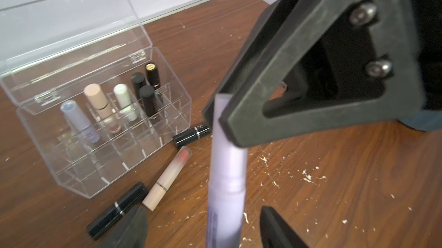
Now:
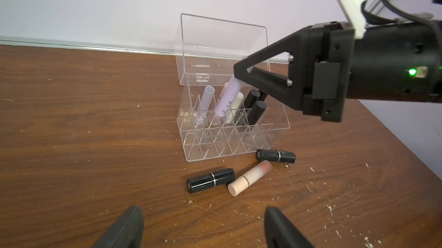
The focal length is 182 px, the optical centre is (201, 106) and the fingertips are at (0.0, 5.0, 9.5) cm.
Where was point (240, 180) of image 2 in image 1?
[153, 190]
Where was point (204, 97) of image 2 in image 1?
[71, 115]
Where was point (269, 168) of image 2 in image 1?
[189, 154]
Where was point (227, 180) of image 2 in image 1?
[138, 198]
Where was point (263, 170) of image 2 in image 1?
[181, 161]
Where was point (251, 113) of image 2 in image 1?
[144, 102]
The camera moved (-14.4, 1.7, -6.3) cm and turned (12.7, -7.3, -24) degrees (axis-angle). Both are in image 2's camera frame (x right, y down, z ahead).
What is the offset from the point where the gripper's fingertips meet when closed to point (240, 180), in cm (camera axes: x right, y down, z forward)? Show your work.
Match in image 1: (153, 190)
Lens distortion: small
With the camera's turn undone = (153, 190) rotated by (-12.7, 7.3, 24) degrees = (131, 214)
Parallax in x = 131 - 240 = -109 px
Pixels from centre = 131 - 201 = -70 px
Depth = (focal length * move right - pixels from centre * move ahead) / parallax = (182 * (-14.4) - (-70) * (-6.3)) / (-109) = (-2620.8 - 441) / (-109) = -3061.8 / (-109) = 28.1 cm
Right of the camera: about 6.0 cm
Down from the camera: about 10.6 cm
From the fingertips = (right, down, depth) - fingertips = (6.0, 10.6, 28.1) - (0.0, 5.0, 9.5) = (6.0, 5.6, 18.6) cm
Between the fingers? no
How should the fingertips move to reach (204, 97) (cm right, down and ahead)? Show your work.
Match in image 1: (71, 115)
Lens distortion: small
With the camera's turn undone = (71, 115) rotated by (-12.7, 7.3, 24) degrees = (101, 107)
Parallax in x = 101 - 204 = -103 px
Pixels from centre = 101 - 201 = -100 px
Depth = (focal length * move right - pixels from centre * move ahead) / parallax = (182 * (-14.4) - (-100) * (-6.3)) / (-103) = (-2620.8 - 630) / (-103) = -3250.8 / (-103) = 31.6 cm
Right of the camera: about 0.7 cm
Down from the camera: about -1.5 cm
From the fingertips = (right, down, depth) - fingertips = (0.7, -1.5, 31.6) - (0.0, 5.0, 9.5) = (0.7, -6.5, 22.1) cm
Between the fingers? no
